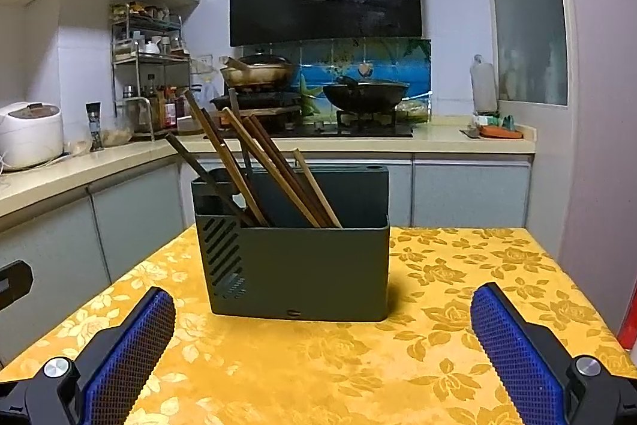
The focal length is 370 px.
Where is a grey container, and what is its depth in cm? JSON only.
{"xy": [290, 269], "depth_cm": 38.6}
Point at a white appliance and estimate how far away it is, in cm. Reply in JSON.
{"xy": [24, 134], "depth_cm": 84.5}
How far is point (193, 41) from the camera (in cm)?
169.6
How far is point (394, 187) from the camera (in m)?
1.123
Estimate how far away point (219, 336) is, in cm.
37.1
